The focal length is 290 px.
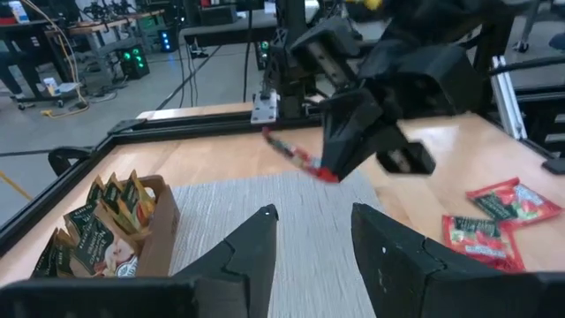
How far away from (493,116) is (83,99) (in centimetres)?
418.5

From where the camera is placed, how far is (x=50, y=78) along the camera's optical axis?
3502mm

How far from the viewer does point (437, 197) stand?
35.8cm

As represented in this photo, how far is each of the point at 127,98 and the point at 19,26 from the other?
1280mm

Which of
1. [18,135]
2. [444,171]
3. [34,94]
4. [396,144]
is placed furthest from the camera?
[34,94]

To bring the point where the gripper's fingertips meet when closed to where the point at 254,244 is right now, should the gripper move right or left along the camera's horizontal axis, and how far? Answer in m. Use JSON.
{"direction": "left", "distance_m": 0.018}

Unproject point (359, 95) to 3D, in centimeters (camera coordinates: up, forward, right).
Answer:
(5.4, 23.3, 6.1)

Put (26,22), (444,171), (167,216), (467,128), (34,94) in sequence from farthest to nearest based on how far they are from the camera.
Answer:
(34,94)
(26,22)
(467,128)
(444,171)
(167,216)

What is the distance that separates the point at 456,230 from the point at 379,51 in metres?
0.205

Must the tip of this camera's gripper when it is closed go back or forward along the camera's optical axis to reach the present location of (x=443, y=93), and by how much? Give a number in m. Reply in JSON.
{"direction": "forward", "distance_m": 0.107}

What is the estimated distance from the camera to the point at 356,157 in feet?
0.803

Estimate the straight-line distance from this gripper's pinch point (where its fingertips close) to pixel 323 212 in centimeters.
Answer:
24.9

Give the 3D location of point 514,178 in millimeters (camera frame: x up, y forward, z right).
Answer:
(-22, 360, 292)

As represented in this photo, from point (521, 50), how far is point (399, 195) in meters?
3.878

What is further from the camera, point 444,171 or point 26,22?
point 26,22

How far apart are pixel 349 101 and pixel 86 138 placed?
121.60 inches

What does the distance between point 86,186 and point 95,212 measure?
275mm

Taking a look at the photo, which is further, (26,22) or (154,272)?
(26,22)

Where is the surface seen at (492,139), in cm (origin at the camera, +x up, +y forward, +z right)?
(3.7, 46.6, 34.1)

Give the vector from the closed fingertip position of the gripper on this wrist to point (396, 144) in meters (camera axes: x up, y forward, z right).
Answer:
(0.035, 0.150, 0.092)

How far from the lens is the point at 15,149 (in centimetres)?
256.3

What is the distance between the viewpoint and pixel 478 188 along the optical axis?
0.365 meters

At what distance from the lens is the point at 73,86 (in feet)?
11.609

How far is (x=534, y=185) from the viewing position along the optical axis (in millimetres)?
360

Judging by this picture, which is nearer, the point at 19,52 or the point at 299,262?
the point at 299,262

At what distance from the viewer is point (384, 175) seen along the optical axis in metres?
0.406

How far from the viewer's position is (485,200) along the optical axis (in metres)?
0.339
